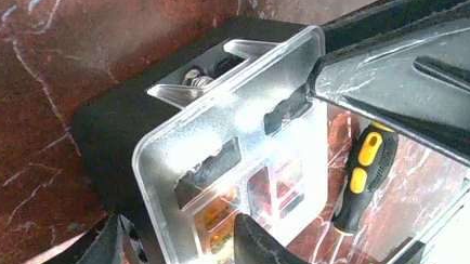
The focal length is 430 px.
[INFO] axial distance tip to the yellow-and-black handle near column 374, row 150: 4 in
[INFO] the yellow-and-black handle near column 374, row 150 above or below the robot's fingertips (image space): Above
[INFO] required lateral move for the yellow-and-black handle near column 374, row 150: Right
